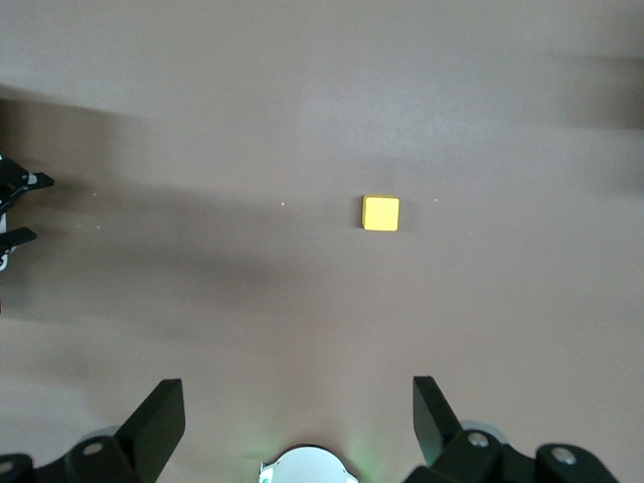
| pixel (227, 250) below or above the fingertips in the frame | Above. |
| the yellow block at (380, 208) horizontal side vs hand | Right. |
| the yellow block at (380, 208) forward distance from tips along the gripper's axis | 42 centimeters. |
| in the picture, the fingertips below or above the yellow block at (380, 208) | Below. |
